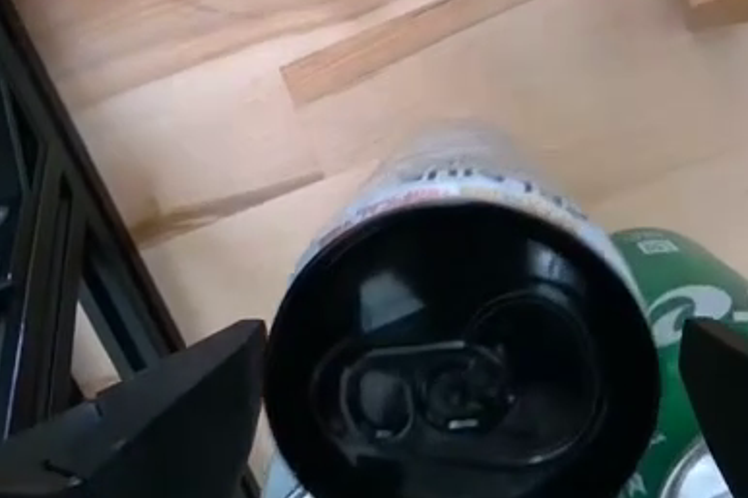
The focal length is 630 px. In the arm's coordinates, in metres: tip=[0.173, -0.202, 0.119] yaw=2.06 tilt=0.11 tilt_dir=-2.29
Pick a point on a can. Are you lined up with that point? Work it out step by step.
Can: pixel (464, 371)
Where the gripper would land: (480, 349)
Error right in the picture ≈ -0.003 m
Error up in the picture ≈ 0.003 m
Picture right, in the arm's axes = (cos(yaw), sin(yaw)) = (cos(2.06), sin(2.06)) = (-0.470, 0.883)
Picture up, in the arm's axes = (-sin(yaw), cos(yaw)) = (-0.883, -0.470)
Move = error right * picture right + error up * picture up = -0.003 * (-0.470, 0.883) + 0.003 * (-0.883, -0.470) = (-0.001, -0.004) m
New position = tip + move = (0.173, -0.202) + (-0.001, -0.004) = (0.172, -0.206) m
Distance to move = sqrt((-0.001)^2 + (-0.004)^2) = 0.004 m
Lined up (within 0.02 m)? 0.004 < 0.02, so yes
